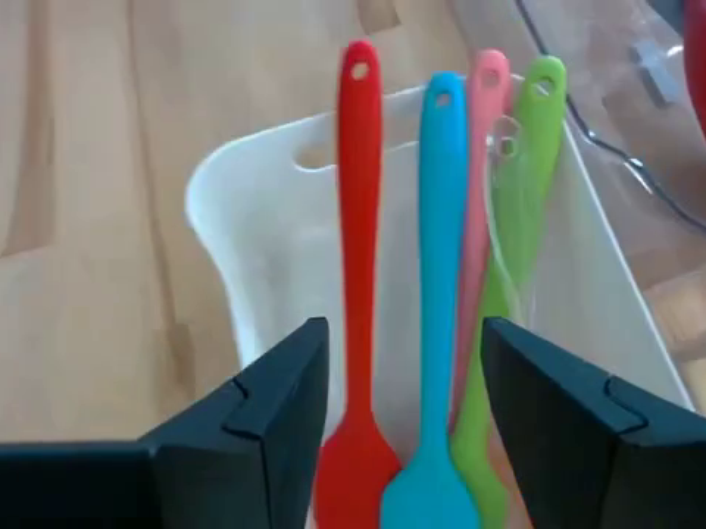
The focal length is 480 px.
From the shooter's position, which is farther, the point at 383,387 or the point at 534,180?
the point at 383,387

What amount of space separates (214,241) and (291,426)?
12.4cm

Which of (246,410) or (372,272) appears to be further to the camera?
(372,272)

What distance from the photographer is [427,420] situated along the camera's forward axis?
174 millimetres

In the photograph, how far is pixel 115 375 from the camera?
0.793 ft

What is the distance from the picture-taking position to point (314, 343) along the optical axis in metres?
0.090

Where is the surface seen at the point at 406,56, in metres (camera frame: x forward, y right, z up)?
(0.276, 0.031, 0.121)

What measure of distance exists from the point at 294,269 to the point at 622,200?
16.7cm

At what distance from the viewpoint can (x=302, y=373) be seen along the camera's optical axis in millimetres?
77

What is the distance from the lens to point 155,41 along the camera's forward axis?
1.002 feet

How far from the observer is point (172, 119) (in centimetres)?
28.5

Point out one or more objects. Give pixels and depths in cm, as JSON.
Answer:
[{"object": "blue spatula", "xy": [439, 265], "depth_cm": 16.9}, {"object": "red spatula", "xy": [359, 221], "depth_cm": 17.1}, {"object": "white rectangular plastic bin", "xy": [218, 221], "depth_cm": 18.6}]

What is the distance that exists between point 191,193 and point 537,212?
12.2cm

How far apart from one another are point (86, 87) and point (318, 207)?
191mm

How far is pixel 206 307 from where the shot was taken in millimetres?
246

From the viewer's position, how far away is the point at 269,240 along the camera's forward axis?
0.228m

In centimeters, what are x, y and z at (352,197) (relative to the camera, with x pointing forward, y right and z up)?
(17.0, 0.0, 2.4)

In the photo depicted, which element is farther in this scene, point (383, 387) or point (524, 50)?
point (524, 50)
